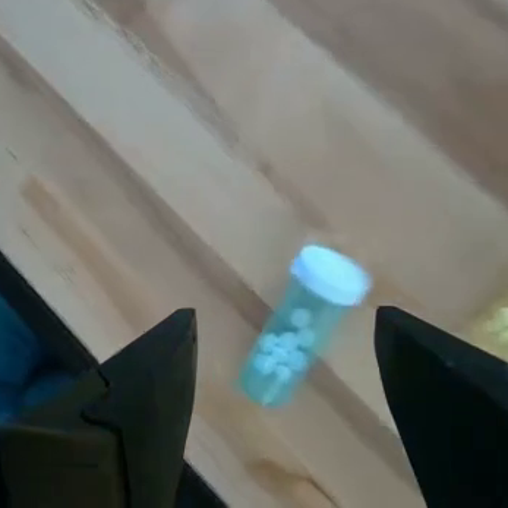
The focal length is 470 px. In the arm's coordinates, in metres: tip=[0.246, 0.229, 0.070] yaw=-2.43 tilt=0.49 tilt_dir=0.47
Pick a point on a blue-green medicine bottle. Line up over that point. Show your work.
Blue-green medicine bottle: at (331, 283)
Spot straight below the gripper: (369, 251)
Offset right in the picture ≈ -0.009 m
Offset up in the picture ≈ -0.009 m
Picture right, in the arm's axes = (cos(yaw), sin(yaw)) = (cos(-2.43), sin(-2.43)) = (-0.757, -0.653)
Picture up, in the arm's axes = (-sin(yaw), cos(yaw)) = (0.653, -0.757)
Move = offset right · picture right + offset up · picture up = -0.009 · (-0.757, -0.653) + (-0.009) · (0.653, -0.757) = (0.001, 0.013) m
Goal = tip + move = (0.246, 0.229) + (0.001, 0.013) = (0.247, 0.242) m
Distance to move = √(0.001² + 0.013²) = 0.013 m
Lined up to begin with (within 0.02 m)? 0.013 < 0.02, so yes
